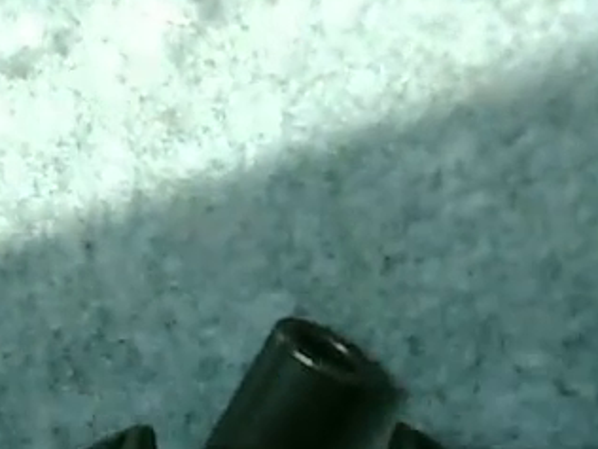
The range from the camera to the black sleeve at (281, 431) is 12.3 cm.
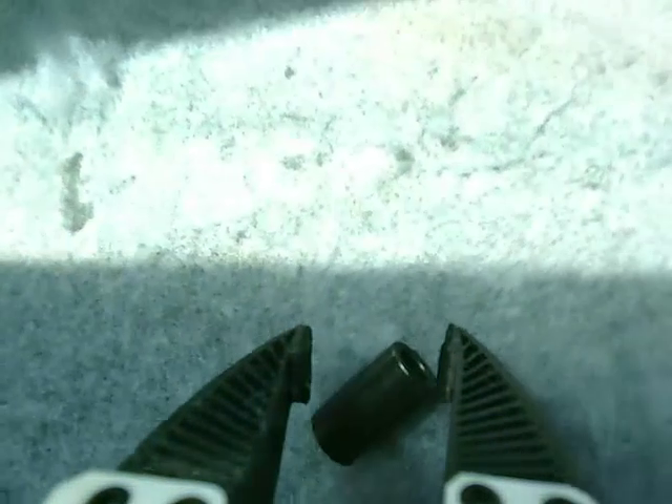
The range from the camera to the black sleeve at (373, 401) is 12.6 cm.
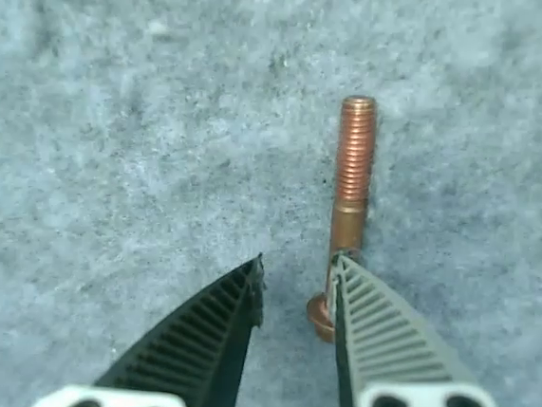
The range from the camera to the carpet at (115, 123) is 12.2 cm.
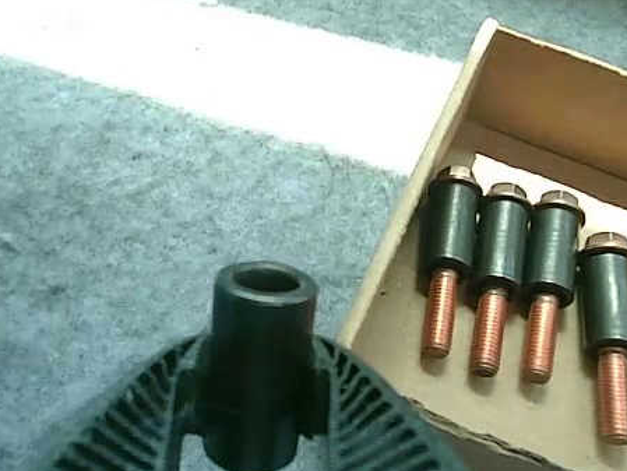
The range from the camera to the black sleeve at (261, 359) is 10.9 cm.
